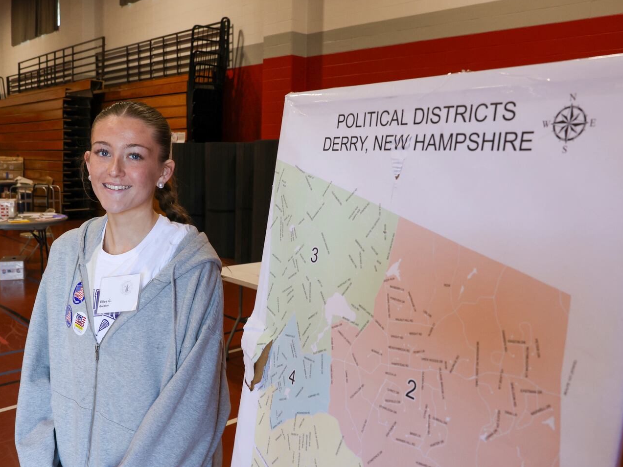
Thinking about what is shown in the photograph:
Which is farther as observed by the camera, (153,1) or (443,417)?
(153,1)

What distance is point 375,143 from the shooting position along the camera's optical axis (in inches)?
47.1

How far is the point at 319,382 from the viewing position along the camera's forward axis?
128 centimetres

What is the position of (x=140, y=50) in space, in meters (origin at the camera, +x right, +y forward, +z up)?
(-3.50, 10.61, 3.74)

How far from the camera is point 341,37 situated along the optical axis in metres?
7.49

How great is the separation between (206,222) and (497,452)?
7.26m

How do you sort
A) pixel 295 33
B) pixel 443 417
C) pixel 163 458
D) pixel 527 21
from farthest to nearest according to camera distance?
pixel 295 33 → pixel 527 21 → pixel 163 458 → pixel 443 417

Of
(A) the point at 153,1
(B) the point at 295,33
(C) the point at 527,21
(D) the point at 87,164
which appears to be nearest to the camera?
(D) the point at 87,164

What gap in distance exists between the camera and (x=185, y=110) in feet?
29.7

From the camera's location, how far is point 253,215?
711 cm

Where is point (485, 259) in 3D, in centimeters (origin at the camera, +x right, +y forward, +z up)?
(32, 97, -5)

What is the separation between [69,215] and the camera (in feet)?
40.7

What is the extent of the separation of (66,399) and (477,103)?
1.31m

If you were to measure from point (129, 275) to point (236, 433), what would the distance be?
1.77ft

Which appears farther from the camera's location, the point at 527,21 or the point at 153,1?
the point at 153,1

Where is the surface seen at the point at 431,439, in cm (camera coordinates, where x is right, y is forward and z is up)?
(23, 102, -40)

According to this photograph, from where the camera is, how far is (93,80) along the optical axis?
459 inches

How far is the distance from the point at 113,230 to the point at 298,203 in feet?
1.89

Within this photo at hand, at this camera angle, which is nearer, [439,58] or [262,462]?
[262,462]

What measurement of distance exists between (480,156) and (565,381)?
423mm

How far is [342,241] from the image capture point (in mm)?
1255

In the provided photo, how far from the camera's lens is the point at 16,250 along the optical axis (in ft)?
27.4

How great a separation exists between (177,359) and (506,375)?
831mm
